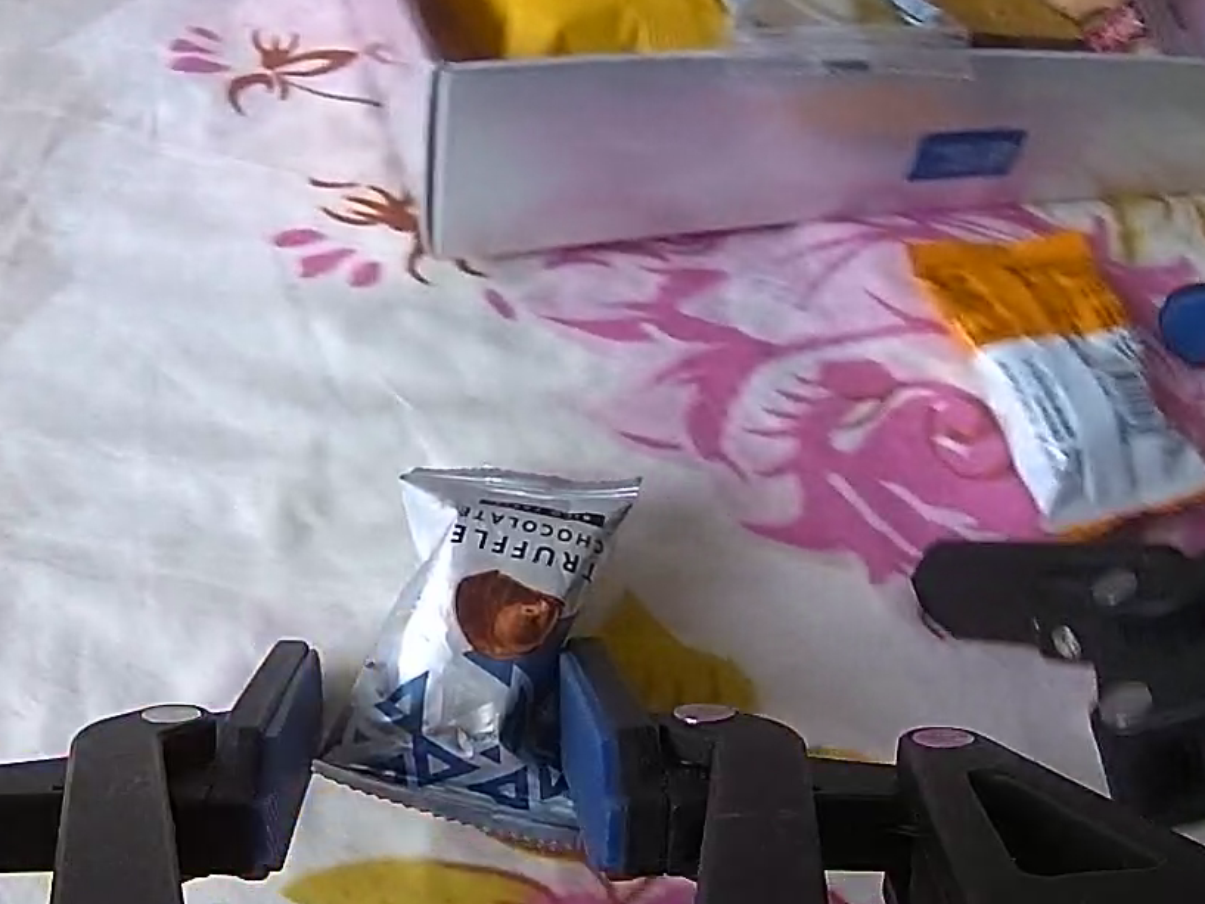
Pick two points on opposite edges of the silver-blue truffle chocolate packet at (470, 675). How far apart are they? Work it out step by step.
Actual size ~ 4.9 cm
Edges: (445, 814), (508, 471)
Size in pixels = sqrt((508 - 445)**2 + (814 - 471)**2) = 349 px
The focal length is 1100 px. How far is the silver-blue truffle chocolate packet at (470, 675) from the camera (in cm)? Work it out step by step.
Distance from the camera = focal length * actual size / size in pixels = 1100 * 4.9 / 349 = 15.4 cm
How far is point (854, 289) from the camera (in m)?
0.226
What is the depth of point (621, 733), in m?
0.106
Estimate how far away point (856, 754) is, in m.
0.161
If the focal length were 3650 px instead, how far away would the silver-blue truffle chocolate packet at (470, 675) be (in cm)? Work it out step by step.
Distance from the camera = focal length * actual size / size in pixels = 3650 * 4.9 / 349 = 51.2 cm
